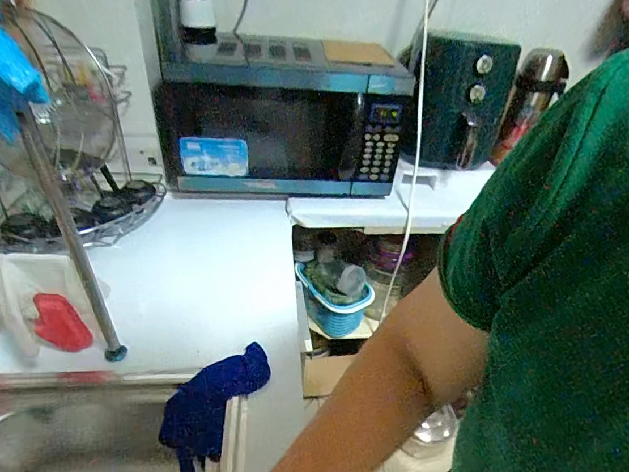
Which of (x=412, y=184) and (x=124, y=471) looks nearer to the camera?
(x=124, y=471)

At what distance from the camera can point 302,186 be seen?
0.930m

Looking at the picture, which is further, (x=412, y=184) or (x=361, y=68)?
(x=412, y=184)

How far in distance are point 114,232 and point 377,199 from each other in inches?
23.63

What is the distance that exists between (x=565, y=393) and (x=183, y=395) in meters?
0.483

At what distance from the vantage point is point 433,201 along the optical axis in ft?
3.338

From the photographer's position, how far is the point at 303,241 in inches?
45.80

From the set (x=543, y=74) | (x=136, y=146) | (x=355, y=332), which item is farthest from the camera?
(x=355, y=332)

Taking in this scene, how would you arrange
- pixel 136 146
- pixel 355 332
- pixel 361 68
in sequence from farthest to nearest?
pixel 355 332 > pixel 136 146 > pixel 361 68

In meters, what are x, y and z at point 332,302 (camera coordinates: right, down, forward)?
(0.053, 0.192, 1.110)

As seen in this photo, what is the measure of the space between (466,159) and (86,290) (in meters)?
0.855

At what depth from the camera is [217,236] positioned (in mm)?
998

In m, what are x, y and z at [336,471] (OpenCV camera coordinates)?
(0.020, 0.209, 0.343)

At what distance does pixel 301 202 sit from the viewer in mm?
938

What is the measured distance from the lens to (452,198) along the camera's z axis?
1025 mm

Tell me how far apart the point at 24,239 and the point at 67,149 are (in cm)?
20.5

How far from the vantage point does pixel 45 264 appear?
464 millimetres

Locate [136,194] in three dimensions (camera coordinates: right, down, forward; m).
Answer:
(-0.387, -0.090, 0.837)

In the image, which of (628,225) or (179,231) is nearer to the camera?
(628,225)

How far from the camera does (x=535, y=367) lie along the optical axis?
219 mm

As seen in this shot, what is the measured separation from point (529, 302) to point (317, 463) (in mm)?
237

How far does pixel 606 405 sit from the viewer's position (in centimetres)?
18.9

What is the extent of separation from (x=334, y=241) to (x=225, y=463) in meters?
0.779
